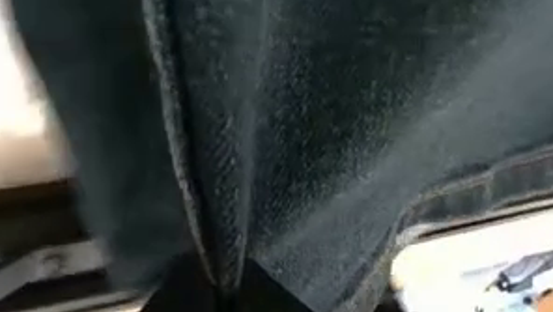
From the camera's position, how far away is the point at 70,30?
0.458 ft

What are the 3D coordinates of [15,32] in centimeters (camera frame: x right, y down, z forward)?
(-6.2, -3.0, 13.7)

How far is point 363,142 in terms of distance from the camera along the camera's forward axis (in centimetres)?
18.2

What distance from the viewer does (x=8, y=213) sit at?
0.608 feet

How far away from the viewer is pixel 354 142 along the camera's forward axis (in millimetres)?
179

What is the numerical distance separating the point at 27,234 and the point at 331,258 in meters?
0.097

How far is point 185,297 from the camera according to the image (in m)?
0.084

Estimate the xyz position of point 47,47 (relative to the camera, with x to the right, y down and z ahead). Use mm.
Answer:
(-56, -27, 142)

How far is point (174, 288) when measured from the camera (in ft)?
0.285

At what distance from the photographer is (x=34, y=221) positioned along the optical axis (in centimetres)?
18.7

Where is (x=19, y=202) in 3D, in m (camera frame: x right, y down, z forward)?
(-0.085, 0.015, 0.188)

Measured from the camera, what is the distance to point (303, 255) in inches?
7.56

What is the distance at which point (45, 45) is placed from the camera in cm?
14.1
